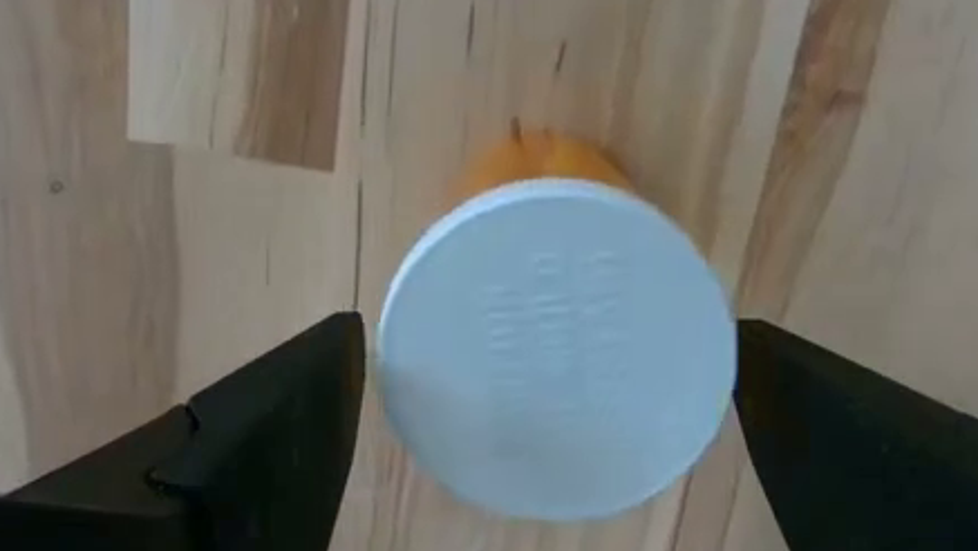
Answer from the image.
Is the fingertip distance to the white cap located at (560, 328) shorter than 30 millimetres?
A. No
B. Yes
B
